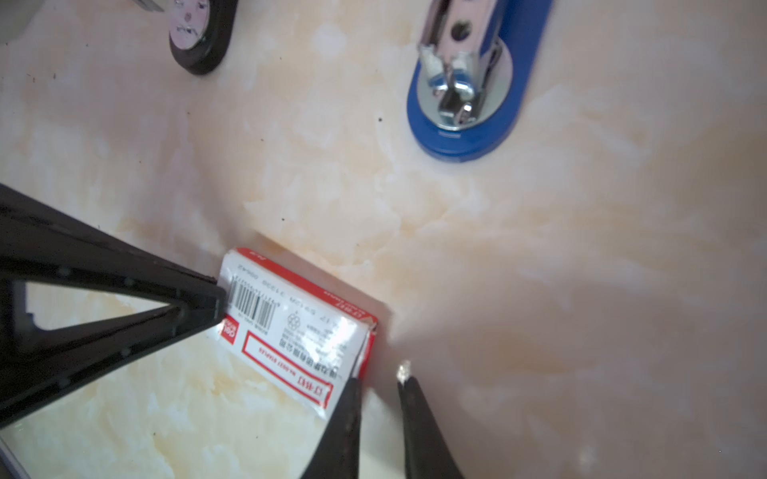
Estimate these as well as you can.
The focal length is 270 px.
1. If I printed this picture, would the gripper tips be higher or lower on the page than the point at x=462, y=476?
Higher
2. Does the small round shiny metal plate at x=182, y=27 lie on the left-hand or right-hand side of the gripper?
Left
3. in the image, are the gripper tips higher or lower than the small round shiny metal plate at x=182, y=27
Lower
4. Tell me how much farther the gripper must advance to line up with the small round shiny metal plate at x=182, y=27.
0.10 m
